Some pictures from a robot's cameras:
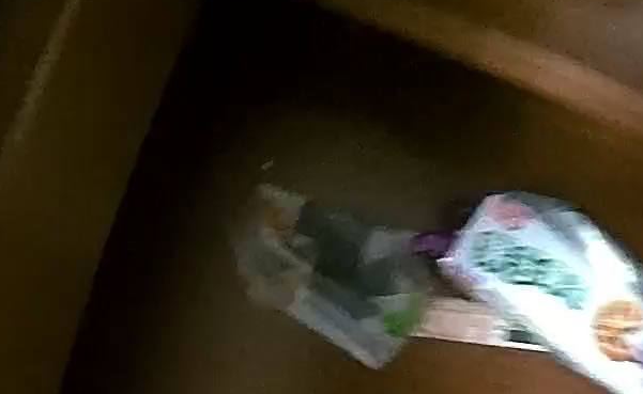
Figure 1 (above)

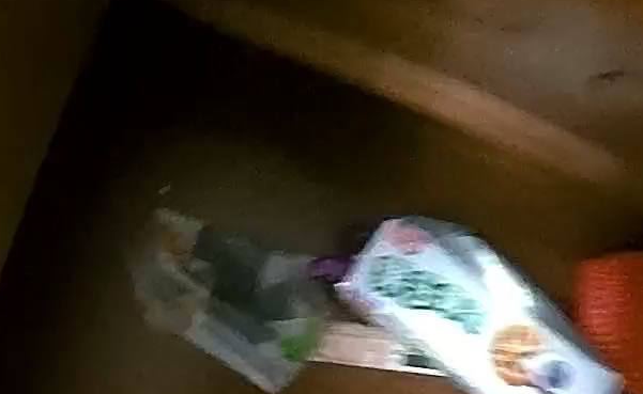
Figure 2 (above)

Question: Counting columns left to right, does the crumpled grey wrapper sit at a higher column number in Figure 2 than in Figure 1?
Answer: No.

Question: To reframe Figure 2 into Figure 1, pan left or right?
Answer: Left.

